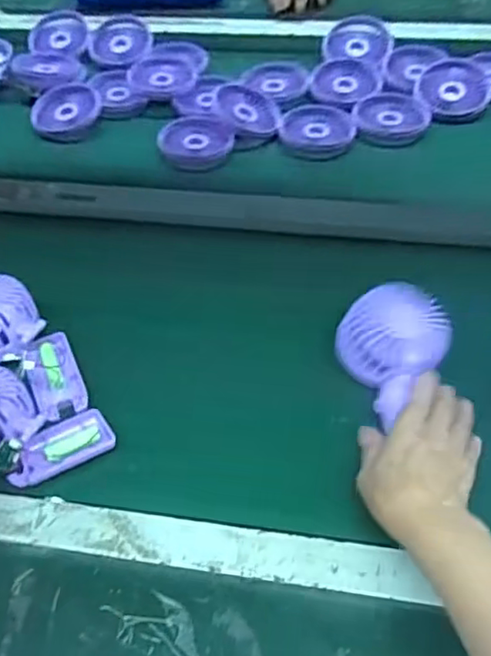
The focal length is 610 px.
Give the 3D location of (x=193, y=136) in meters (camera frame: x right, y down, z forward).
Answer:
(-0.073, -0.219, 0.836)

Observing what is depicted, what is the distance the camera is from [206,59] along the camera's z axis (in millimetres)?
982

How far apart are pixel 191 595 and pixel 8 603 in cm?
13.9

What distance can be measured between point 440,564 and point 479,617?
4.1cm

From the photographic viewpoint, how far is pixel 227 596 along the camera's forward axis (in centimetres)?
42.0

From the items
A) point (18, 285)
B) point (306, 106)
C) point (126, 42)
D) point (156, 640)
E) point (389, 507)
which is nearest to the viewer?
point (156, 640)

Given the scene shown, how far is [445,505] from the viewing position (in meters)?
0.42

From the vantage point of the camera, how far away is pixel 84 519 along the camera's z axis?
0.45 meters

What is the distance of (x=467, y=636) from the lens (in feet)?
1.14

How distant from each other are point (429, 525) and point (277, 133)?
0.58 m

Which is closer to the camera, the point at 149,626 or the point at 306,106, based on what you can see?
the point at 149,626

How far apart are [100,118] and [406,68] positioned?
1.349ft

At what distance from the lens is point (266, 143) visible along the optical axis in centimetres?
85.1

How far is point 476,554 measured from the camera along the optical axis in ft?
1.24

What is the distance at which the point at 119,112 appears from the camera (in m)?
0.89

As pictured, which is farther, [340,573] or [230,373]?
[230,373]

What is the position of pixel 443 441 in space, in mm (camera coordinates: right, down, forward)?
(146, 91, 481)

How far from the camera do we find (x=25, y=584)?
412 millimetres

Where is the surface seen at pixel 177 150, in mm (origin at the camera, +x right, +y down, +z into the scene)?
(-92, -204, 834)

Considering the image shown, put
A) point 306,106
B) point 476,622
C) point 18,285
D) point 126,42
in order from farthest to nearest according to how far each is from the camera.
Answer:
point 126,42 > point 306,106 > point 18,285 > point 476,622

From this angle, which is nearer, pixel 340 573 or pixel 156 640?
pixel 156 640

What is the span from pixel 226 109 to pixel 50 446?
1.764 ft

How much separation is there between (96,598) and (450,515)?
0.830 ft
